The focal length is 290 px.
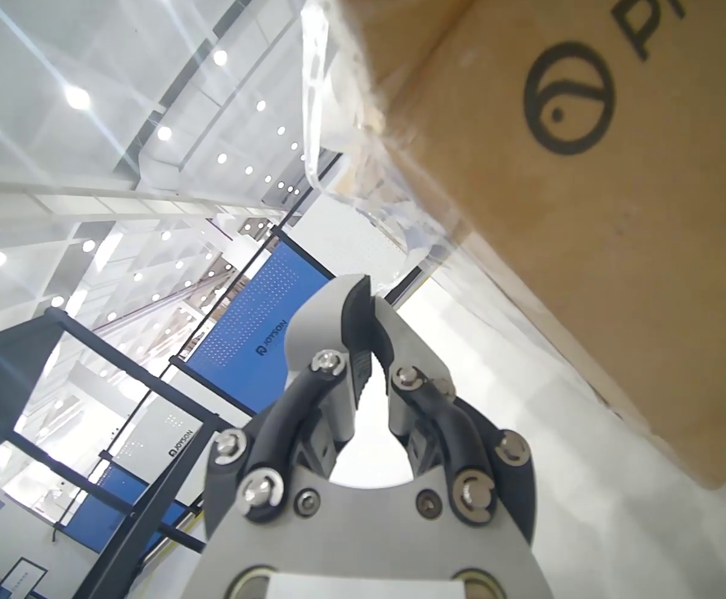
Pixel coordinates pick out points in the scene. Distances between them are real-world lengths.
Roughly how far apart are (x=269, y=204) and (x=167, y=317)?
343.2cm

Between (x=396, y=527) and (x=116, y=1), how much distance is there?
593.3 cm

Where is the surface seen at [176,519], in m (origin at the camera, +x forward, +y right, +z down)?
(2.867, -1.947, 2.286)

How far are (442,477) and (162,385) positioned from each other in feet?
2.117

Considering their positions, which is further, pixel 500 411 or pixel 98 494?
pixel 98 494

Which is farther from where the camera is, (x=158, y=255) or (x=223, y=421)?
(x=158, y=255)

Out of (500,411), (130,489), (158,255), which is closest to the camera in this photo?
(500,411)

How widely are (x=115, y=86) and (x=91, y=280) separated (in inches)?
131.70

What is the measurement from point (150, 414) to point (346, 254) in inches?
91.91

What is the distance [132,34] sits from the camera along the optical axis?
3.740 m

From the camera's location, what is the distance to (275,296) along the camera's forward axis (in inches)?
95.68

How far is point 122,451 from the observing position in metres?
2.674

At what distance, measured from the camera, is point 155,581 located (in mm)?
2371

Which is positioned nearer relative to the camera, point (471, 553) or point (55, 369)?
point (471, 553)

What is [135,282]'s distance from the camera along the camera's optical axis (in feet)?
20.248

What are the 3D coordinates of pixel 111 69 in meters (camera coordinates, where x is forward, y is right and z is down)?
(3.853, -3.616, -3.297)

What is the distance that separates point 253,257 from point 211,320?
0.689 meters

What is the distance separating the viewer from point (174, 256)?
620.3 cm

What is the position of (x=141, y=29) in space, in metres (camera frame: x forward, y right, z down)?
(3.775, -3.157, -3.817)

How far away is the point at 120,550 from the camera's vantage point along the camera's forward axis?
1.069 feet

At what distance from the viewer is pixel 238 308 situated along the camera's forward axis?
244.5cm

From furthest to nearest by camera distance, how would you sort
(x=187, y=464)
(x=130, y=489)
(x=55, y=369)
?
1. (x=55, y=369)
2. (x=130, y=489)
3. (x=187, y=464)

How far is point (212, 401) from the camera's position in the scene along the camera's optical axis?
2605mm
